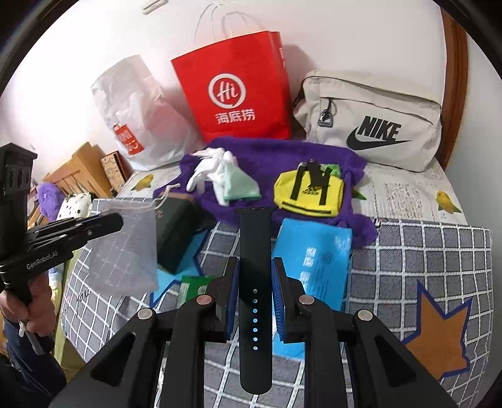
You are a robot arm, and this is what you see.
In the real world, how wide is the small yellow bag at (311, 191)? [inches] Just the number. 4.4
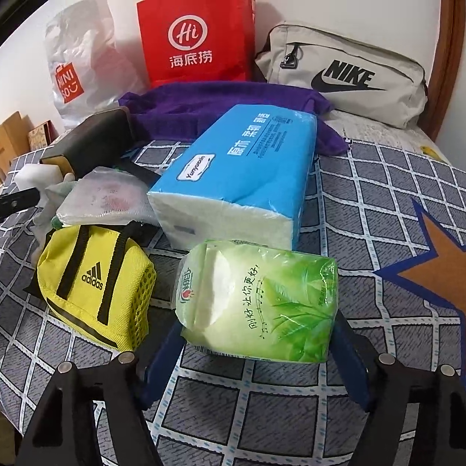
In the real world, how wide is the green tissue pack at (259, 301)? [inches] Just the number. 2.0
